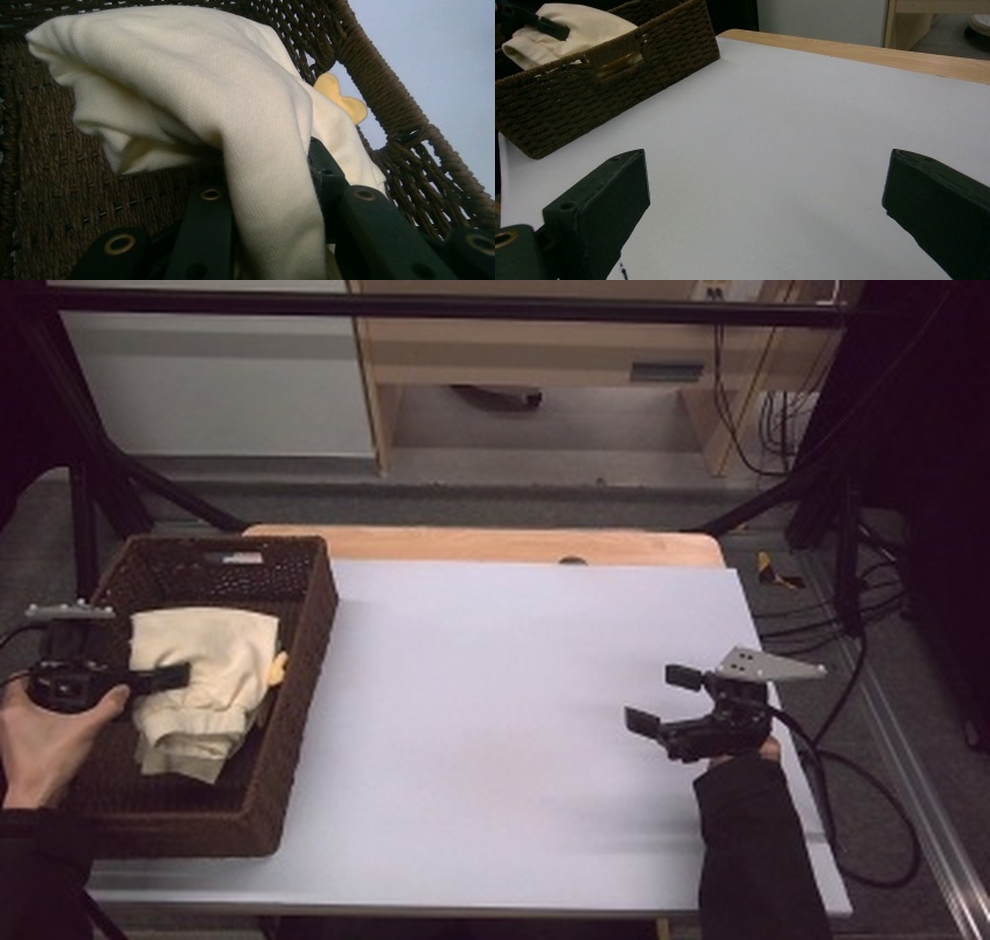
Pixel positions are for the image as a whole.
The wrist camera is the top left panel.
Does the spot at column 115, row 140 sit beyond the 10 cm mark from the camera?
No
How far do you reckon the cloth @ column 204, row 100 is from the spot at column 181, row 176?
About 15.9 cm.
Need depth of the cloth @ column 204, row 100 from the camera.
Its depth is about 6.2 cm.
